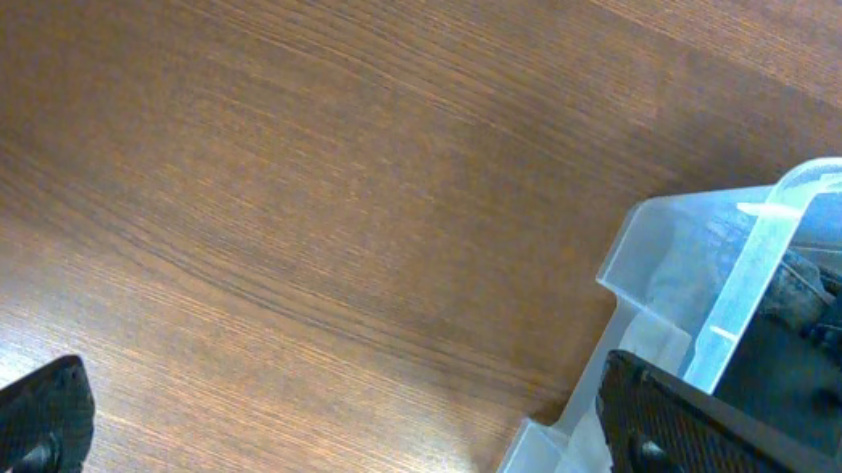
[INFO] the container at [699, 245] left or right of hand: right
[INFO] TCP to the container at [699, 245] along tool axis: 6.8 in
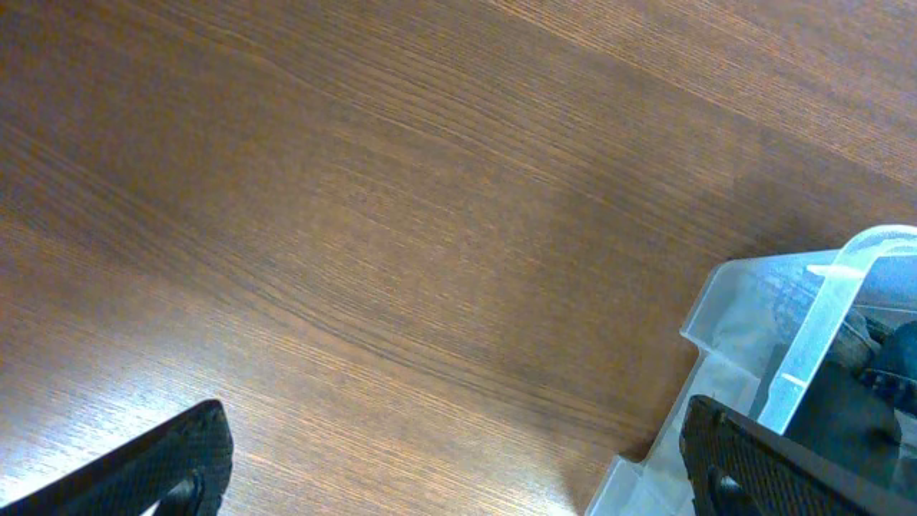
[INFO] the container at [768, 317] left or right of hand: right
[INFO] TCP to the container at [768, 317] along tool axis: 6.6 in
